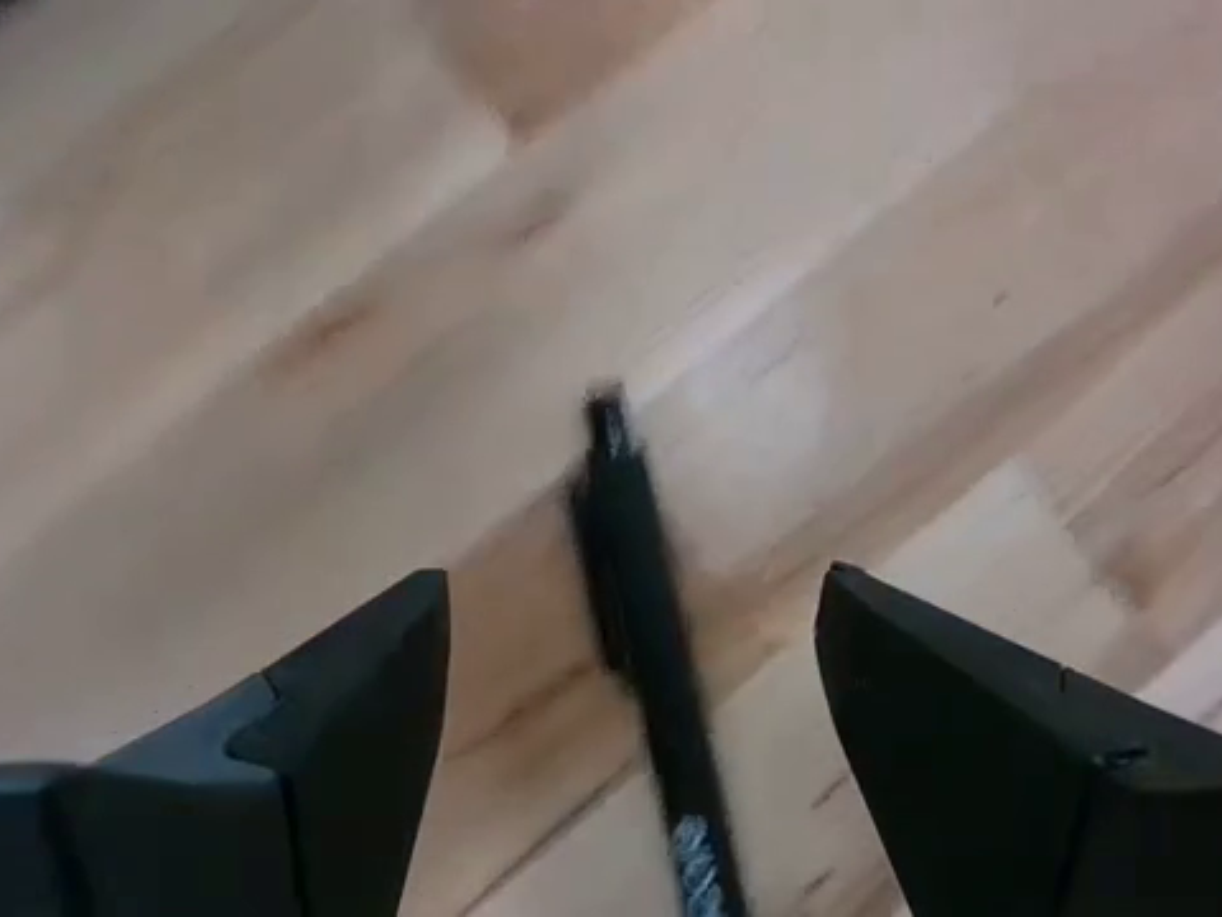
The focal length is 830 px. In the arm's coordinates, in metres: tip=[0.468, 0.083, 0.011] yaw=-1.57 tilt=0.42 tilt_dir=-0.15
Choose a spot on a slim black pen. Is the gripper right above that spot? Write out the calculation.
Slim black pen: at (617, 523)
Going straight down, the gripper lands at: (632, 599)
Gap right in the image ≈ -0.002 m
Gap up in the image ≈ 0.011 m
Image right, in the arm's axes = (cos(yaw), sin(yaw)) = (cos(-1.57), sin(-1.57)) = (0.001, -1.000)
Image up, in the arm's axes = (-sin(yaw), cos(yaw)) = (1.000, 0.001)
Move = gap right × image right + gap up × image up = -0.002 × (0.001, -1.000) + 0.011 × (1.000, 0.001) = (0.011, 0.002) m
New position = tip + move = (0.468, 0.083) + (0.011, 0.002) = (0.479, 0.085) m
Length of the move = √(0.011² + 0.002²) = 0.011 m
Lined up (within 0.02 m)? 0.011 < 0.02, so yes
